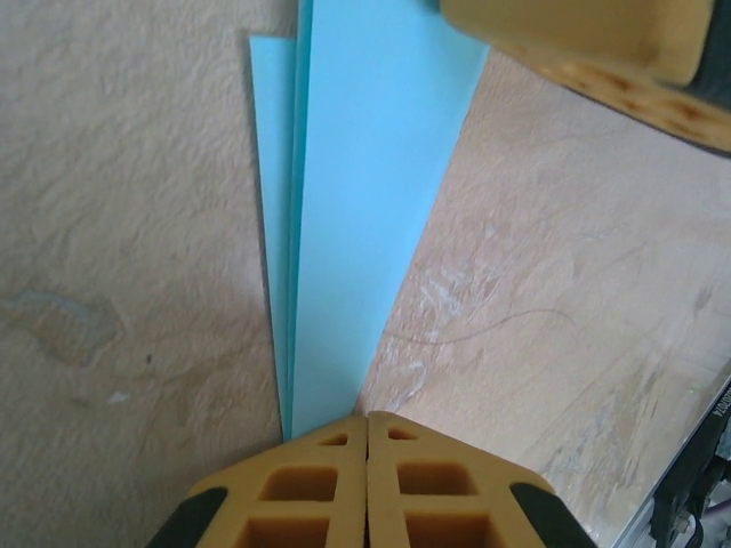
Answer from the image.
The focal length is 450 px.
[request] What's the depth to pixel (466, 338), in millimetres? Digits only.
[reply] 109
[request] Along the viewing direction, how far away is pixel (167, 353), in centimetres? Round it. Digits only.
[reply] 6
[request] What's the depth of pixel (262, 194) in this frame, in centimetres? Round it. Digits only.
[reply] 7
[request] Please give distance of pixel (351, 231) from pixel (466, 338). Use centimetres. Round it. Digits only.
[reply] 5
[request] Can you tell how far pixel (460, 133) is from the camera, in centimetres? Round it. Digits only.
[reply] 9
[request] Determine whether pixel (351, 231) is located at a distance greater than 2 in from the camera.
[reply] Yes
